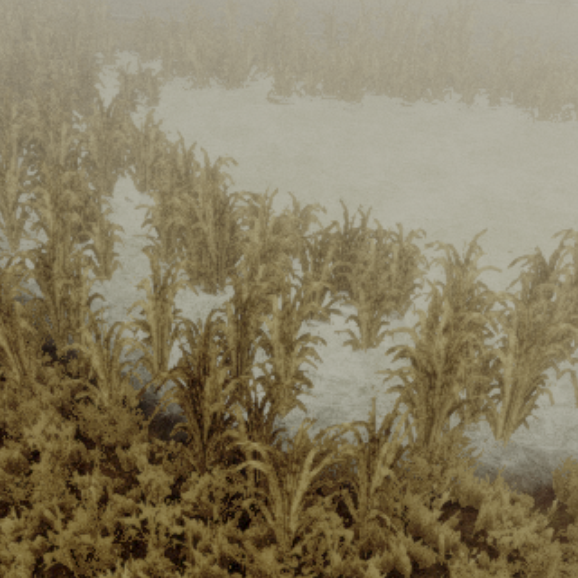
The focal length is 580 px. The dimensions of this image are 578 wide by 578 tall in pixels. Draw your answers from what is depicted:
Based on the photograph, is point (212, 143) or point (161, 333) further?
point (212, 143)

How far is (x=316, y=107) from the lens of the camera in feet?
61.0

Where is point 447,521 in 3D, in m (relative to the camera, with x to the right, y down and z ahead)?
(1.46, 2.17, 5.24)

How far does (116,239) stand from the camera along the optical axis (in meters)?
8.69

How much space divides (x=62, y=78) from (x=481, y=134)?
1157 centimetres

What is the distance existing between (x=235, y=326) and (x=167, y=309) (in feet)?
2.69

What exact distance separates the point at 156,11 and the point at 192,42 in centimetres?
847

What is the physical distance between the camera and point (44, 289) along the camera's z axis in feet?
22.9

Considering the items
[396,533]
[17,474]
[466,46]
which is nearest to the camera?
[396,533]

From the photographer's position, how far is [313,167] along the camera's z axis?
14601 mm

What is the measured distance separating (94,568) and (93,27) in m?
19.8

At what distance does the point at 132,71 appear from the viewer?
2085cm

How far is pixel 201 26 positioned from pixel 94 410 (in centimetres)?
1649

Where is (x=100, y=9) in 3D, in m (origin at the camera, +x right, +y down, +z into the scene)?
(-6.87, -10.02, 21.68)

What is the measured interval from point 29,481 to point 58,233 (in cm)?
390

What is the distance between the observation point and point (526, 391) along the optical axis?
630cm

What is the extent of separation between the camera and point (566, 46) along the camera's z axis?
22.0m

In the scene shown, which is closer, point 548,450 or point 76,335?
point 548,450

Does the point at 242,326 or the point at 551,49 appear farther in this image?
the point at 551,49

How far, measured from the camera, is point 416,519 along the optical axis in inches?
211

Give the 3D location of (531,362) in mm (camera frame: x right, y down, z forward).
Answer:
(2579, 799, 6141)

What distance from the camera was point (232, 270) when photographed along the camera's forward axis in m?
9.33

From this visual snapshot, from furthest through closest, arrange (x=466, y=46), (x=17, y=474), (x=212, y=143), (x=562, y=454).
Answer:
1. (x=466, y=46)
2. (x=212, y=143)
3. (x=562, y=454)
4. (x=17, y=474)
